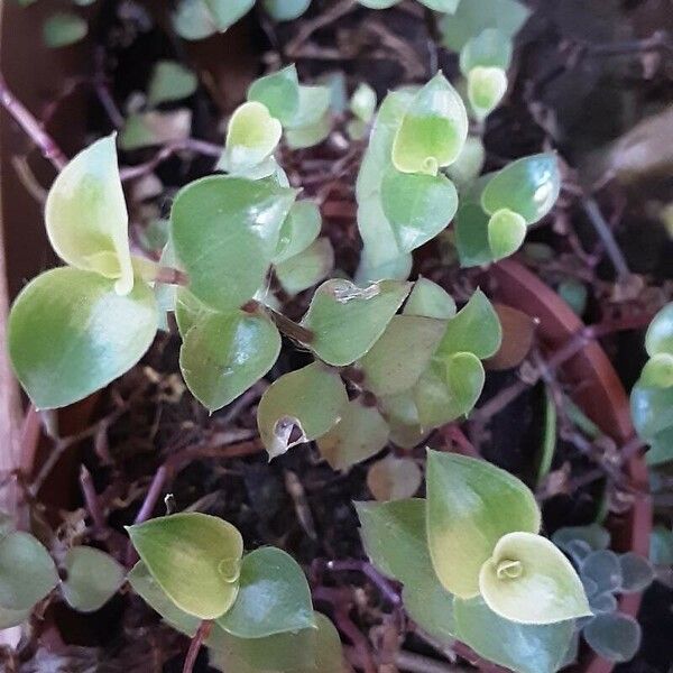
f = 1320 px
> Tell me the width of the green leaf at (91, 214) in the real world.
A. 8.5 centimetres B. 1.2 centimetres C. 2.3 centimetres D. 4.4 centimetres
B.
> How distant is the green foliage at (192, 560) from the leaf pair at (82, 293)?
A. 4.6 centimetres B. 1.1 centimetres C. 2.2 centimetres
A.
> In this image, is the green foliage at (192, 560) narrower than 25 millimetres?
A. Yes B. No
A.
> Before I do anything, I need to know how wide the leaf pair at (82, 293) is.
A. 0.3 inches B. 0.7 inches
B.
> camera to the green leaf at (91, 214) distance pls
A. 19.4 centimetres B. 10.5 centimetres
A.
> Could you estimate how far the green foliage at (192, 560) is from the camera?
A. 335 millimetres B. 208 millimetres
B.
